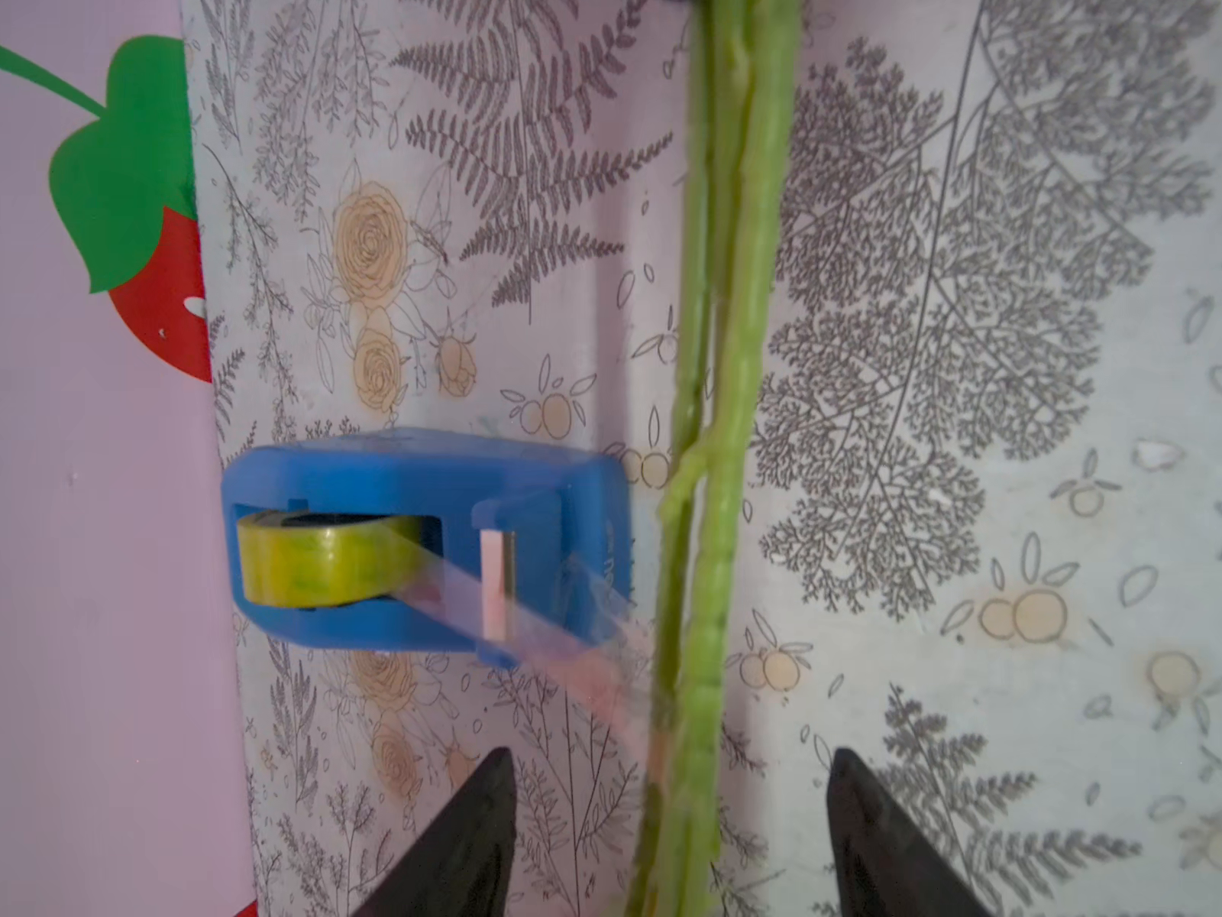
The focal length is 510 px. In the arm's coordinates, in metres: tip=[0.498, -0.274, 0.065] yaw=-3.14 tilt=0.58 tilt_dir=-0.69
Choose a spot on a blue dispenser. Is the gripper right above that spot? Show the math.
Blue dispenser: pixel (362, 479)
Going straight down, the gripper lands at: (751, 668)
Error right in the image ≈ -0.084 m
Error up in the image ≈ 0.046 m
Image right, in the arm's axes = (cos(yaw), sin(yaw)) = (cos(-3.14), sin(-3.14)) = (-1.000, -0.002)
Image up, in the arm's axes = (-sin(yaw), cos(yaw)) = (0.002, -1.000)
Move = error right · image right + error up · image up = -0.084 · (-1.000, -0.002) + 0.046 · (0.002, -1.000) = (0.084, -0.046) m
Goal = tip + move = (0.498, -0.274) + (0.084, -0.046) = (0.582, -0.320) m
Distance to move = √(0.084² + (-0.046)²) = 0.096 m
Lined up (within 0.02 m)? 0.096 ≥ 0.02, so no
